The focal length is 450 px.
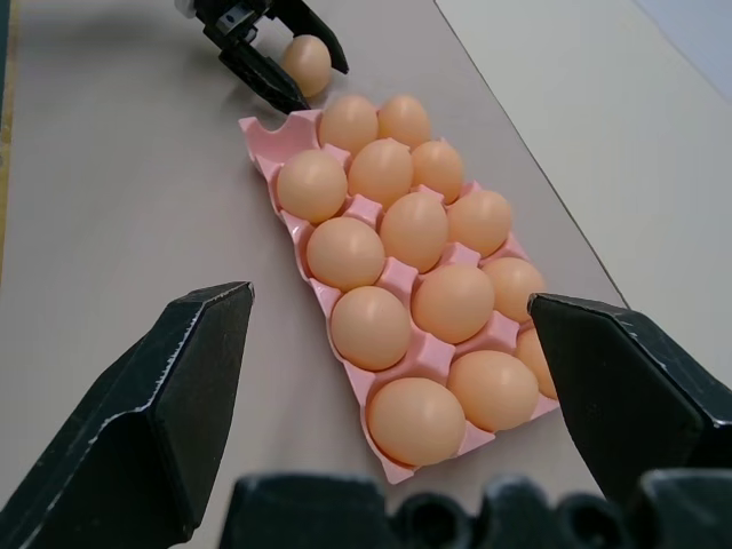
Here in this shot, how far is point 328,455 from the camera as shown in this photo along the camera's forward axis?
22.2 cm

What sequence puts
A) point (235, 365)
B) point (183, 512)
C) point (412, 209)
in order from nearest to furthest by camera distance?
point (183, 512)
point (235, 365)
point (412, 209)

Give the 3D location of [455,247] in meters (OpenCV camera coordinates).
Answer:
(0.058, -0.016, 0.272)

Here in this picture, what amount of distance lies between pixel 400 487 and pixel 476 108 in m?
0.347

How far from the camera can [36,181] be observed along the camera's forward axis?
26.3cm

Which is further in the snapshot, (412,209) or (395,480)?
(412,209)

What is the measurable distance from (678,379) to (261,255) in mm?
242

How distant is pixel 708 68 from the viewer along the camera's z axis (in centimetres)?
55.6

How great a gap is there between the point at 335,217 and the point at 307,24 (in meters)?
0.175

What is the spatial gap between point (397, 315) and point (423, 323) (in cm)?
2.2

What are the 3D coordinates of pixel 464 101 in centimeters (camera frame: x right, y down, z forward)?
(10.0, -16.6, 43.1)

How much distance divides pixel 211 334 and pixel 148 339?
0.010 metres

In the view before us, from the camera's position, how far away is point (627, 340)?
0.225 ft

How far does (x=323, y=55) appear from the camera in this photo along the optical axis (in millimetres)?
345

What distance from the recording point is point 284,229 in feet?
0.963

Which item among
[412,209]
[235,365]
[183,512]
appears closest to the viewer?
[183,512]

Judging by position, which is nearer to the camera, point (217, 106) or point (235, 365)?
point (235, 365)

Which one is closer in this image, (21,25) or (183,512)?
(183,512)

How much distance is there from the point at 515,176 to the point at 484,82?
0.133m

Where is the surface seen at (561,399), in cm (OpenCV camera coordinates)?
(4.1, 2.6, 9.1)

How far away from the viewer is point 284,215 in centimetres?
25.5

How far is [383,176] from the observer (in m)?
0.276

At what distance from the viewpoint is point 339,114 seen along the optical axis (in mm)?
299
